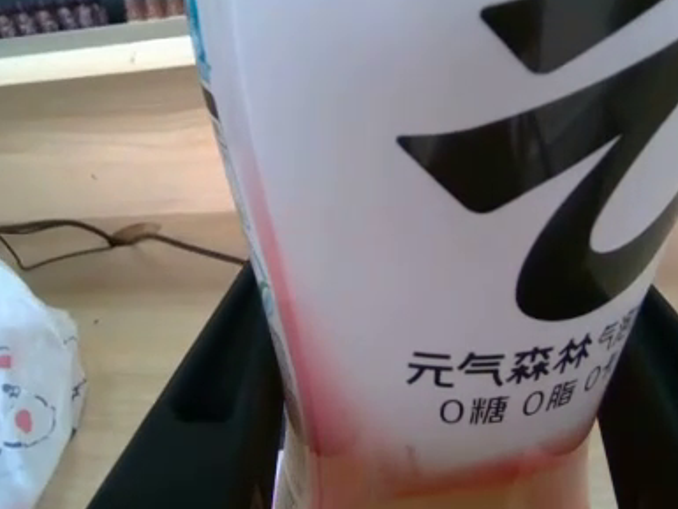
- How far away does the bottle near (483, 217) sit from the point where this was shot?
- 58 millimeters
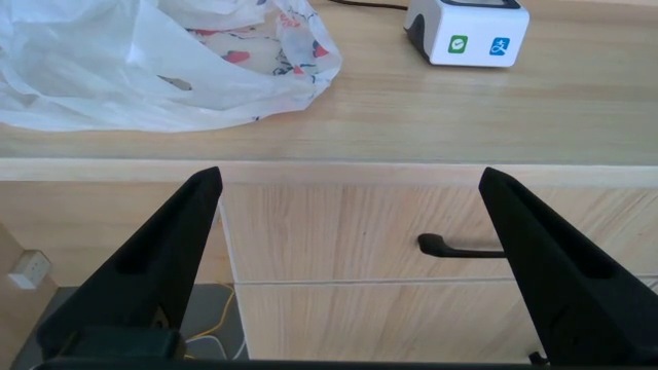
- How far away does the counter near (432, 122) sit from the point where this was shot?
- 261 millimeters
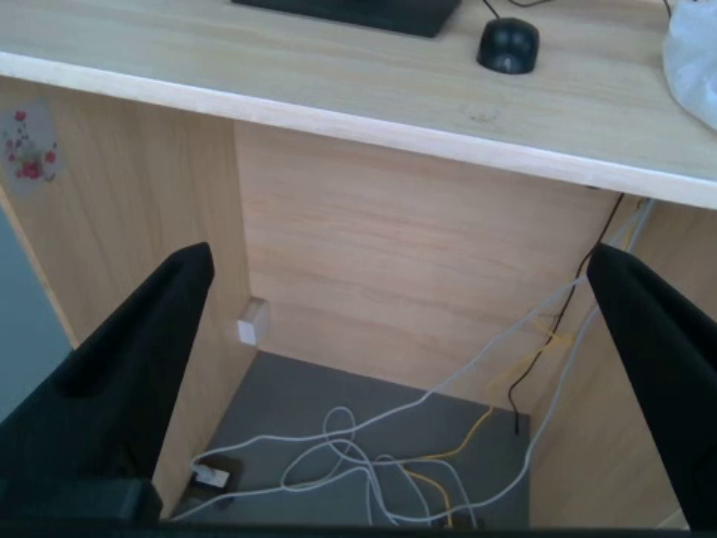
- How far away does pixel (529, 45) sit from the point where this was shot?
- 405 millimeters
